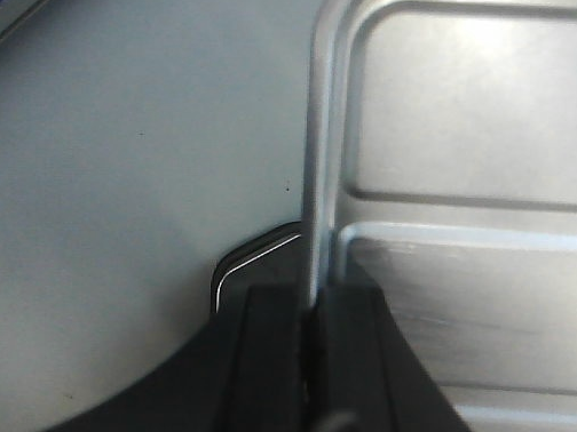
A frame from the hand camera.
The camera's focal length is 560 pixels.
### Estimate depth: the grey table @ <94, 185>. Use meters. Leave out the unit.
0.921

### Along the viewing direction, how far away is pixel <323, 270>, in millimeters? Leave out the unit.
114

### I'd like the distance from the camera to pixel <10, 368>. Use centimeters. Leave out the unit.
95.7

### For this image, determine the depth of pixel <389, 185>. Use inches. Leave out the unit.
5.1

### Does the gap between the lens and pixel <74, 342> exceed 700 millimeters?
Yes.

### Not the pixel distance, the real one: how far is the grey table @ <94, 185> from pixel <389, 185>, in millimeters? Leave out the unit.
862

